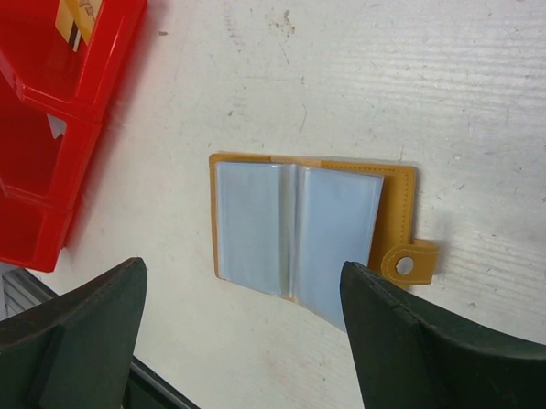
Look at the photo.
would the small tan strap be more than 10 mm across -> Yep
